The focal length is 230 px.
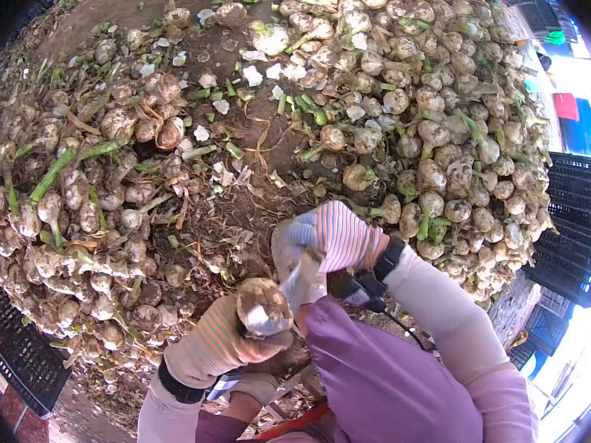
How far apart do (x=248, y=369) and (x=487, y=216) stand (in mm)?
628

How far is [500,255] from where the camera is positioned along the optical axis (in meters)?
0.342

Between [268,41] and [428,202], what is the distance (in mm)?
415

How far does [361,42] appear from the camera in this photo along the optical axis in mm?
299

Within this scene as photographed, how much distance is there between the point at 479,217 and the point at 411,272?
0.769ft

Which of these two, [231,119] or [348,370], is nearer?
[348,370]

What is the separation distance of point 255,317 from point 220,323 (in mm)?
47

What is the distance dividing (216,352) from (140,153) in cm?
36.5

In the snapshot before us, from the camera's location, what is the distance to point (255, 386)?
1.409ft

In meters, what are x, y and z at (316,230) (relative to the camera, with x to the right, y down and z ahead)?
(0.023, 0.010, 0.253)

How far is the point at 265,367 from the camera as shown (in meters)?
0.477

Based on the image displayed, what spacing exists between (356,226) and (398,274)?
8.3 centimetres

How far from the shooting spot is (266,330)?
0.174 metres

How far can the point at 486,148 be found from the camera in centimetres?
28.6

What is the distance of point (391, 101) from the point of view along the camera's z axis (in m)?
0.344

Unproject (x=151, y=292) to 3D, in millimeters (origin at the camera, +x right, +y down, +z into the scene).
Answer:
(-254, 124, 328)

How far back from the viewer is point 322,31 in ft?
0.993

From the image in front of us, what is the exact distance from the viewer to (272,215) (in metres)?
0.412

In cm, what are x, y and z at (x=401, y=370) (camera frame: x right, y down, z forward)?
(9.5, 13.1, 15.3)
